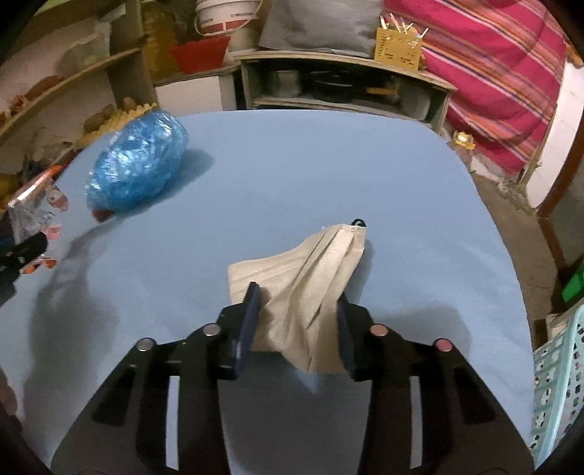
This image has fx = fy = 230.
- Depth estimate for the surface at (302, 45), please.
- Estimated at 64.6 centimetres.
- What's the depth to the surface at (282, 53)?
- About 57.5 centimetres.
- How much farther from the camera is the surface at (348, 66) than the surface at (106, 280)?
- About 54.6 centimetres further away.
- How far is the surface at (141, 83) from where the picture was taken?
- It's about 58.4 centimetres away.
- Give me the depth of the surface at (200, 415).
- I'd say 3.9 centimetres.
